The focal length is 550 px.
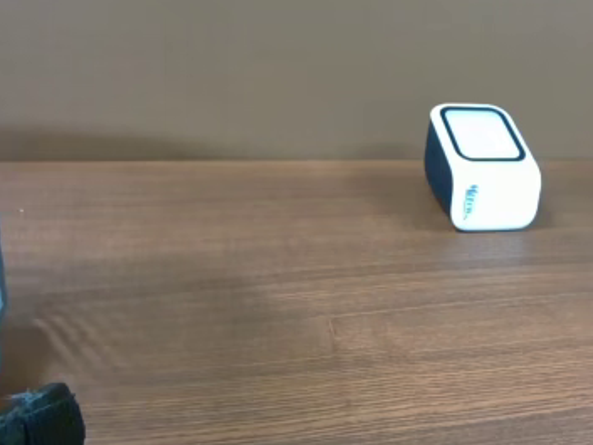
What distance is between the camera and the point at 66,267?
17.52 inches

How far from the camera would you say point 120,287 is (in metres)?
0.424

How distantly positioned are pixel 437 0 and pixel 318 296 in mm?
351

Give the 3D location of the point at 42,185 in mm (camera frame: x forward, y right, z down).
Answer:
(568, -247, -37)

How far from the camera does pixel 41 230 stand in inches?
19.38

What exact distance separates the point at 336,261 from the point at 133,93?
0.298 metres

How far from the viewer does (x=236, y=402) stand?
327 mm

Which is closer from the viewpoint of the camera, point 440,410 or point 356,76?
point 440,410

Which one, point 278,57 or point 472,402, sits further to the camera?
point 278,57

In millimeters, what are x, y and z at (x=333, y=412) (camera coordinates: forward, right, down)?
(319, 22, 111)

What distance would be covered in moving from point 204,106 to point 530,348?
1.365 ft

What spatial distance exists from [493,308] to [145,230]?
302 millimetres

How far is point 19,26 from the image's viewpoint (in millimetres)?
554

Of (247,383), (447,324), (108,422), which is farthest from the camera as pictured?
(447,324)

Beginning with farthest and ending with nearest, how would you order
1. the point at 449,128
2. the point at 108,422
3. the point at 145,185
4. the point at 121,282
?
the point at 145,185, the point at 449,128, the point at 121,282, the point at 108,422

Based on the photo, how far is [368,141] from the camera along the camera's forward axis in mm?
642

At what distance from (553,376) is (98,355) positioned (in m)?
0.294

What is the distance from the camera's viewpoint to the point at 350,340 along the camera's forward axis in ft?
1.228

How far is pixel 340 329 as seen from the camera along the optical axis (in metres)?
0.383

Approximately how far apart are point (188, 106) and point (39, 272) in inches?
9.70

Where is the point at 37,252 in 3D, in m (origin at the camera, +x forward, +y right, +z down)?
(0.464, -0.205, 0.024)

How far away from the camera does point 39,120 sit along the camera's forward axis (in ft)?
1.985
